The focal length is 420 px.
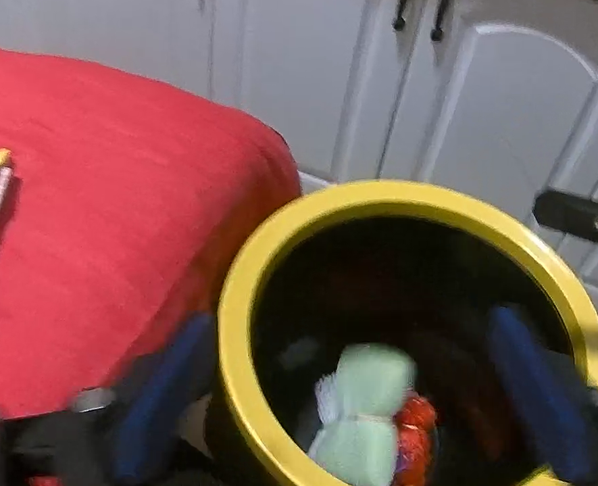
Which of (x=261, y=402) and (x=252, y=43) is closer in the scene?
(x=261, y=402)

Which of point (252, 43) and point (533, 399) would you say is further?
point (252, 43)

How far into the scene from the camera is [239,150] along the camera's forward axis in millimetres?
273

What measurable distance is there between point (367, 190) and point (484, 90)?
0.406 metres

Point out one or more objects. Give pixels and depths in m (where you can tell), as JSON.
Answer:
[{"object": "yellow-rimmed bin", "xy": [240, 295], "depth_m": 0.254}, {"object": "red cloth", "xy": [111, 186], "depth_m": 0.223}, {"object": "pale green packet", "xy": [361, 422]}, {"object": "red wrapper", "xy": [416, 436]}]

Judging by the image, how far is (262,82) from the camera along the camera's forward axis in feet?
2.537

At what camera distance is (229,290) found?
0.253 metres

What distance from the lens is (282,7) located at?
647 millimetres

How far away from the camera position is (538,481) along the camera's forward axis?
0.175 metres

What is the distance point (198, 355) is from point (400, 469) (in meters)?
0.359

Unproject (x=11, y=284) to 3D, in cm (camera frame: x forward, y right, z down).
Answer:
(16.9, -14.3, 2.3)

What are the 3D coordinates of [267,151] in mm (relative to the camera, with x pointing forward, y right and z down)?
(298, -24, -66)

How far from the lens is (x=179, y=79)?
0.858m

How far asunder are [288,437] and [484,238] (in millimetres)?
234

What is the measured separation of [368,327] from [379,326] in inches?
0.47

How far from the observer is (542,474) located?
0.583 feet

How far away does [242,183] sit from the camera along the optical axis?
26.2cm

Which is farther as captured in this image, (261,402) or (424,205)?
(424,205)
